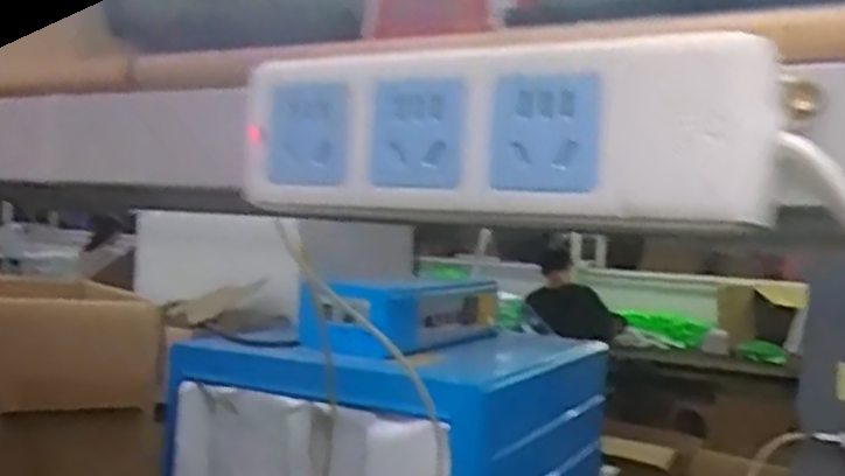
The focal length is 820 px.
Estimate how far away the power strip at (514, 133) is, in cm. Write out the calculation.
Opposite edges: (244, 130), (780, 130)
Physical span ≈ 16.5 cm
Apparent span = 780 − 244 = 536 px
Depth = focal length × physical span ÷ apparent span = 820 × 16.5 ÷ 536 = 25.2 cm
